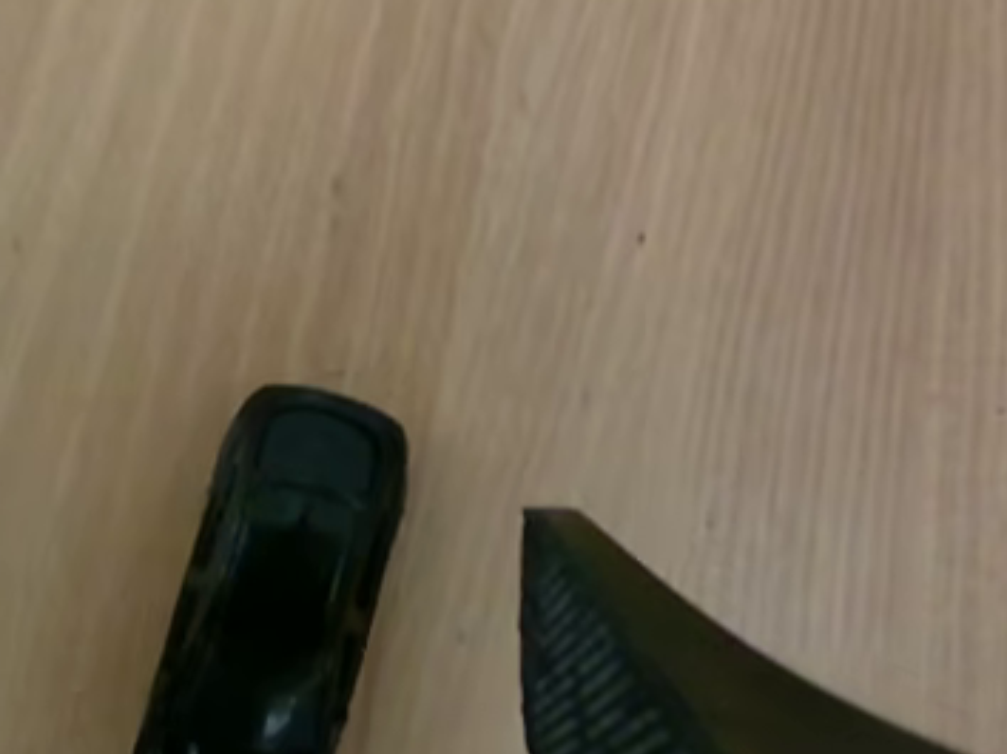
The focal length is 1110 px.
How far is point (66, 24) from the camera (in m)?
0.19
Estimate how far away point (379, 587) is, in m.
0.16
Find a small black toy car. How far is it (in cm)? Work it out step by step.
Location: (277, 616)
Opposite edges: (174, 606), (360, 659)
Apparent size = √((360 - 174)² + (659 - 606)²) = 193 px
True size ≈ 2.7 cm
Distance from the camera = focal length · true size / apparent size = 1110 · 2.7 / 193 = 15.5 cm
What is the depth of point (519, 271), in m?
0.19
